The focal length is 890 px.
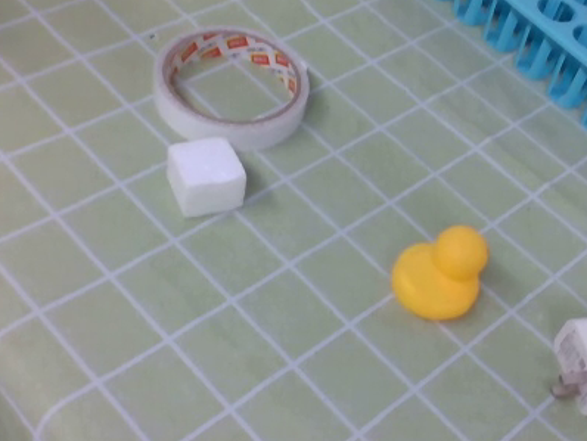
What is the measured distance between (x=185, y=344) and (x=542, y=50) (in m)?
0.321

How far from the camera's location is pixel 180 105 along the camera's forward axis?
1.717 feet

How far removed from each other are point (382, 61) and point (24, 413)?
33.0cm

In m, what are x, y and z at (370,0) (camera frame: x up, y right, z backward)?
(0.158, 0.056, -0.643)

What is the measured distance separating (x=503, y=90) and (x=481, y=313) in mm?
191

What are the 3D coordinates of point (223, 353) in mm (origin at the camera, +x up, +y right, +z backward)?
(-66, -34, -440)

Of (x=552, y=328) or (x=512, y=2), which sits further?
(x=512, y=2)

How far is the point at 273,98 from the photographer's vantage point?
563mm

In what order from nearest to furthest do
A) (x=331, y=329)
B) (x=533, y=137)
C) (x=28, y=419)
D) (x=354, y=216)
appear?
(x=28, y=419) < (x=331, y=329) < (x=354, y=216) < (x=533, y=137)

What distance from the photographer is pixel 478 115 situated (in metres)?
0.584

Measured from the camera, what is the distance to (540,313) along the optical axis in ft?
1.598

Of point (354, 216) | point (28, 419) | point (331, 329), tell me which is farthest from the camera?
point (354, 216)

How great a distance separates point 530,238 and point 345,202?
112mm

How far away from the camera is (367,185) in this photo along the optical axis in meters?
0.529

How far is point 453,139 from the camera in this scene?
0.566 metres

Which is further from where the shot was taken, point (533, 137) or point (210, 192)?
point (533, 137)

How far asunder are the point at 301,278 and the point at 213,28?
0.617 ft

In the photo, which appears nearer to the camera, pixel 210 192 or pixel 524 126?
pixel 210 192

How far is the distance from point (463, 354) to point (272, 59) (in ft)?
0.753

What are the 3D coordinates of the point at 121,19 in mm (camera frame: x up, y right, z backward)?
(129, -110, -586)

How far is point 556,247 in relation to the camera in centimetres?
52.1

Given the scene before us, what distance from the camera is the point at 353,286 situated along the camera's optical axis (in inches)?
18.83

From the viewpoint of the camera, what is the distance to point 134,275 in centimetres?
46.2
